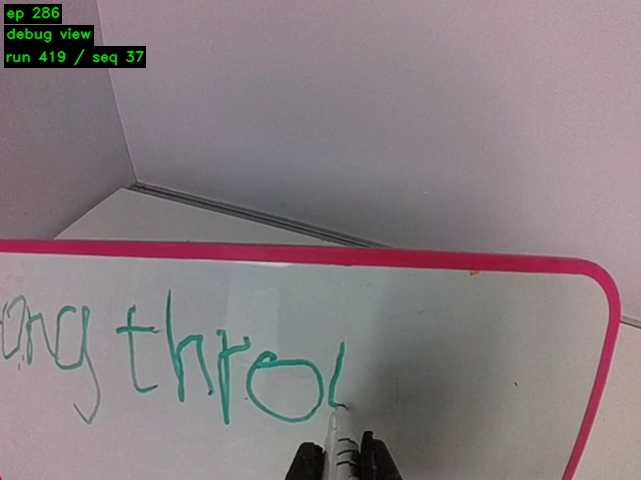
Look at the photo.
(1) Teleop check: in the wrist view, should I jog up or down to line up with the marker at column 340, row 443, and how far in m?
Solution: Up: 0.007 m
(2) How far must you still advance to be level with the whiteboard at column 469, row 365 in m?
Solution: 0.042 m
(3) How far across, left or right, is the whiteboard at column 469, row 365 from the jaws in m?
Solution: Right: 0.046 m
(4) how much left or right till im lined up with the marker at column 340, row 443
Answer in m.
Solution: Left: 0.002 m
